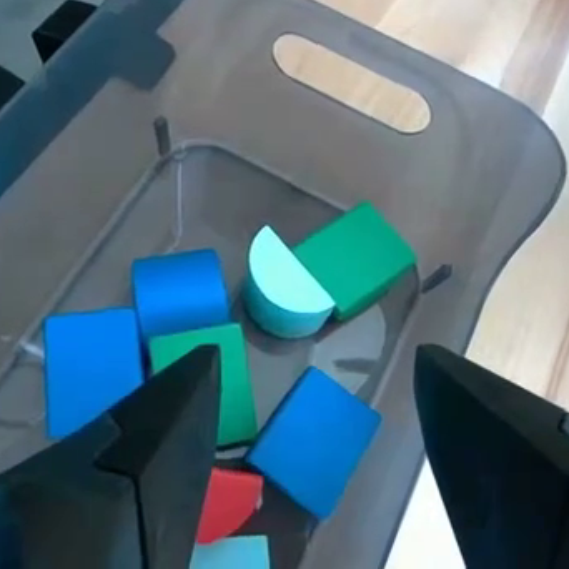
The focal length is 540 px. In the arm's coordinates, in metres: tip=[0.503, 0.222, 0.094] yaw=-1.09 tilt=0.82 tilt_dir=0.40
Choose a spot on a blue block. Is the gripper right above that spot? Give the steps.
Blue block: pixel (315, 438)
Spot straight below the gripper: (286, 422)
Offset right in the picture ≈ 0.009 m
Offset up in the picture ≈ -0.005 m
Picture right, in the arm's axes = (cos(yaw), sin(yaw)) = (cos(-1.09), sin(-1.09)) = (0.462, -0.887)
Picture up, in the arm's axes = (-sin(yaw), cos(yaw)) = (0.887, 0.462)
Move = offset right · picture right + offset up · picture up = 0.009 · (0.462, -0.887) + (-0.005) · (0.887, 0.462) = (0.000, -0.010) m
Target = tip + move = (0.503, 0.222) + (0.000, -0.010) = (0.503, 0.212) m
Length of the move = √(0.000² + (-0.010)²) = 0.010 m
Lined up (within 0.02 m)? 0.010 < 0.02, so yes
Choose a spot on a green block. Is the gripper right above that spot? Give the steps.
Green block: pixel (355, 255)
Spot straight below the gripper: (286, 422)
Offset right in the picture ≈ 0.025 m
Offset up in the picture ≈ 0.059 m
Picture right, in the arm's axes = (cos(yaw), sin(yaw)) = (cos(-1.09), sin(-1.09)) = (0.462, -0.887)
Picture up, in the arm's axes = (-sin(yaw), cos(yaw)) = (0.887, 0.462)
Move = offset right · picture right + offset up · picture up = 0.025 · (0.462, -0.887) + 0.059 · (0.887, 0.462) = (0.064, 0.005) m
Target = tip + move = (0.503, 0.222) + (0.064, 0.005) = (0.567, 0.227) m
Length of the move = √(0.064² + 0.005²) = 0.064 m
Lined up (within 0.02 m)? 0.064 ≥ 0.02, so no
